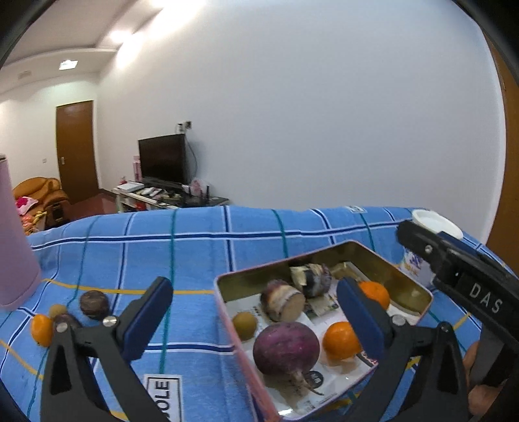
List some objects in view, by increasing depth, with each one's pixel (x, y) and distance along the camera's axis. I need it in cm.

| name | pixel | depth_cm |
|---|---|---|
| purple round vegetable | [292, 349] | 11.6 |
| orange fruit | [340, 342] | 13.3 |
| small green-brown fruit | [245, 323] | 16.4 |
| orange fruit | [374, 291] | 17.6 |
| black television | [163, 160] | 166.9 |
| white tv stand | [125, 202] | 197.4 |

